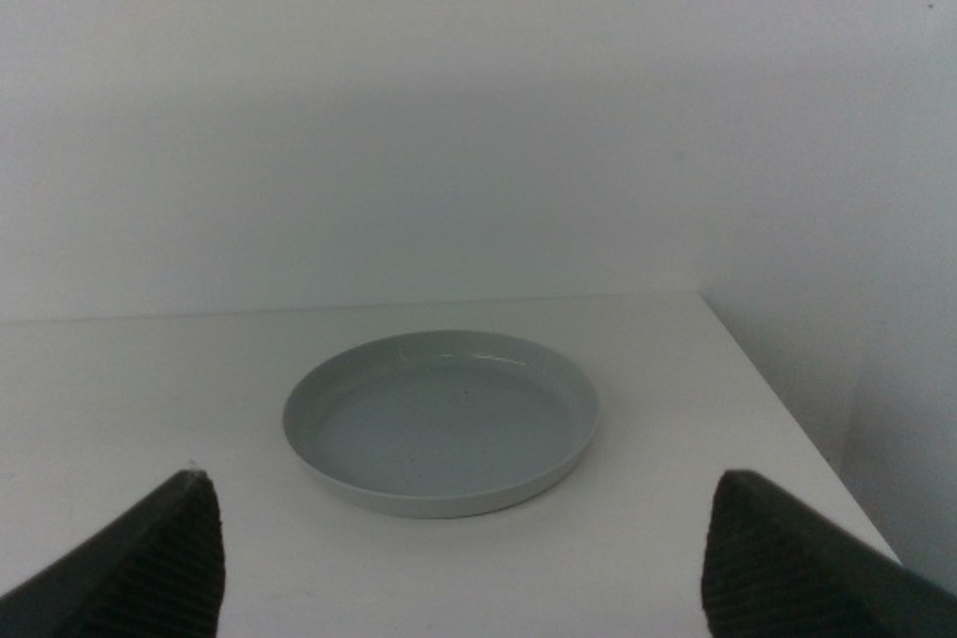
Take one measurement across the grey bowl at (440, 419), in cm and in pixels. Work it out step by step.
Real size ≈ 18.3 cm
Opposite edges: (284, 424), (596, 424)
Size in the image = 596 - 284 = 312 px
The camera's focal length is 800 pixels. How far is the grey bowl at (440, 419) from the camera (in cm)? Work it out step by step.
Depth = focal length · real size / size in the image = 800 · 18.3 / 312 = 46.9 cm
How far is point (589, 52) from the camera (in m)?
0.57
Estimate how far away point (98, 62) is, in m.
0.58
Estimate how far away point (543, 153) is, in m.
0.61
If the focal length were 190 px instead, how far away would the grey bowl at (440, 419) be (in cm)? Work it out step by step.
Depth = focal length · real size / size in the image = 190 · 18.3 / 312 = 11.1 cm
